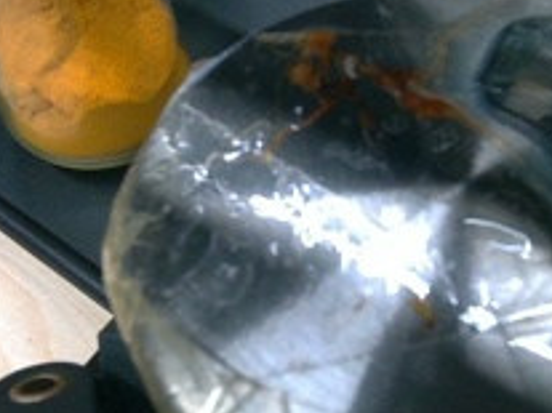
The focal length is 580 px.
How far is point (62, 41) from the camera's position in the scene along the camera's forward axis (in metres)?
0.192

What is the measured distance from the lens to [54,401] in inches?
3.03

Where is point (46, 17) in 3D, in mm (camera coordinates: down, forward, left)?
(-55, 184, 66)

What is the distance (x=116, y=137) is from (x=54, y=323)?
0.257 ft

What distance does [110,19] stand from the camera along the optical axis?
19.4 cm

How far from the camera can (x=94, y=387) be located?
8.0 cm

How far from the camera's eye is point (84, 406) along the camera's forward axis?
0.247ft

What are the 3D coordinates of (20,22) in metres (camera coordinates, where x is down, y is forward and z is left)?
(-0.053, 0.184, 0.073)

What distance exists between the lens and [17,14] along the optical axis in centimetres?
18.2

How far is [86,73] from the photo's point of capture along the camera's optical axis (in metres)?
0.202

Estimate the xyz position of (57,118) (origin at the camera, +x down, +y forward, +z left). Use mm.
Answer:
(-30, 211, 73)

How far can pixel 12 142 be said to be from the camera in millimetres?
260

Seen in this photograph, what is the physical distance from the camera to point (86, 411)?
0.245 ft
